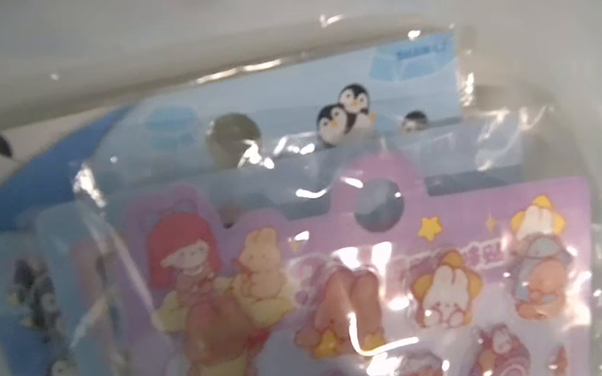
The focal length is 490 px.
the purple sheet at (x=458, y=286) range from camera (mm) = 104
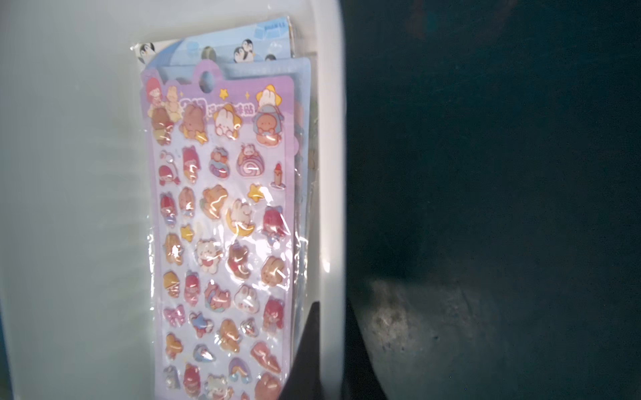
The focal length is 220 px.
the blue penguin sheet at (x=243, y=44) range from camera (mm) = 107
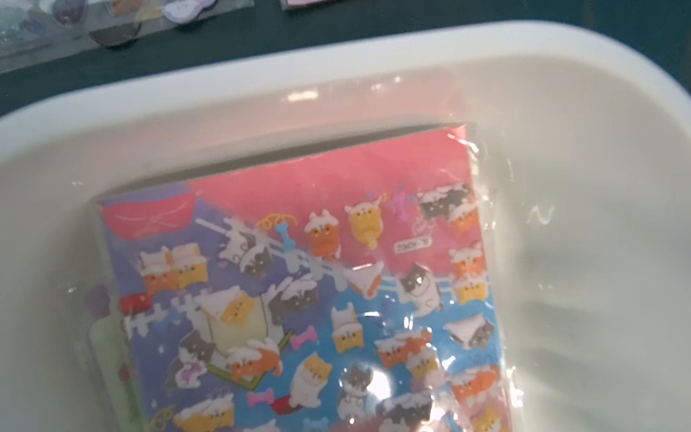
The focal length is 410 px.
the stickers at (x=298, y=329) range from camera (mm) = 105
